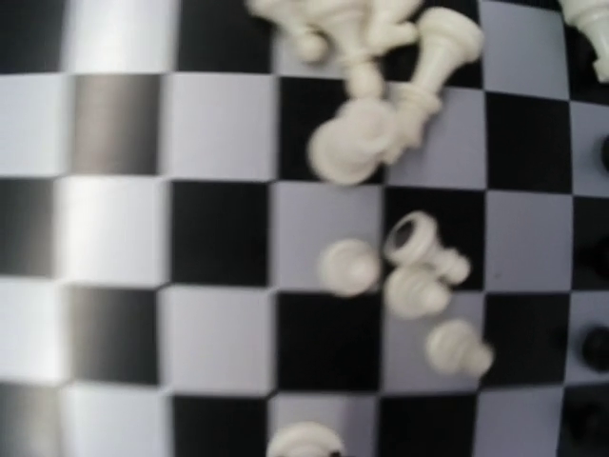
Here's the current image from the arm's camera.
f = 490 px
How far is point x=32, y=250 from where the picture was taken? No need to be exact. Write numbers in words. thirteen centimetres
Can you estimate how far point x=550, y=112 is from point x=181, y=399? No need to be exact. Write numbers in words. fifteen centimetres
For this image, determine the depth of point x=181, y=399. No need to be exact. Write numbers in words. fourteen centimetres
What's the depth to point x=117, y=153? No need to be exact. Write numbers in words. fourteen centimetres
